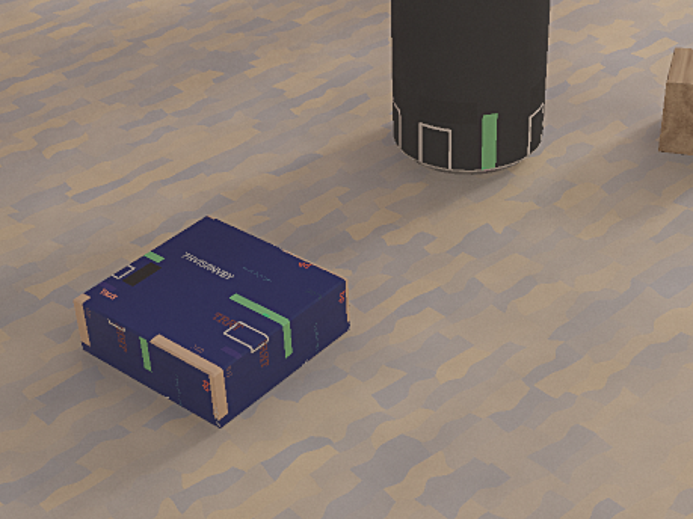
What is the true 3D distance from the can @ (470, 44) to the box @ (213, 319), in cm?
18.2 cm

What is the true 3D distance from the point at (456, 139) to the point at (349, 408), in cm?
17.3 cm

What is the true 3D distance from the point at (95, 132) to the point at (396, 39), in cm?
17.1 cm

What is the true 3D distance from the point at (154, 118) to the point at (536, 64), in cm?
20.6 cm

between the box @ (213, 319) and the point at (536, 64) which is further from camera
the point at (536, 64)

